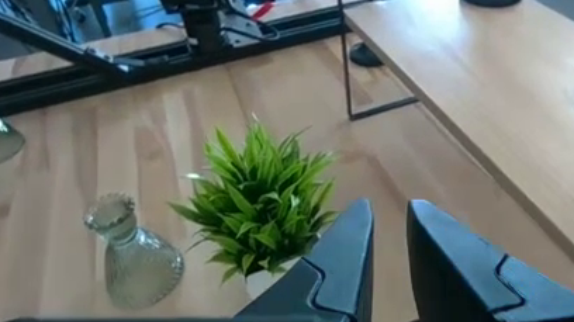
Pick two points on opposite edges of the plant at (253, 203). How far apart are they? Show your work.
Actual size ≈ 11.2 cm
Endpoints: (215, 261), (299, 135)
Apparent size = sqrt((299 - 215)^2 + (261 - 135)^2) = 151 px
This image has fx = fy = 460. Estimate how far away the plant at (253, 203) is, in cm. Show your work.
Depth = focal length * actual size / apparent size = 460 * 11.2 / 151 = 34.1 cm
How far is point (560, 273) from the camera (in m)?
0.405
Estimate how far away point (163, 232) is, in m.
0.465
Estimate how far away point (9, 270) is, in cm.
43.7
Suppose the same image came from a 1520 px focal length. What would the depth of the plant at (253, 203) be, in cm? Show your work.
Depth = focal length * actual size / apparent size = 1520 * 11.2 / 151 = 112.7 cm
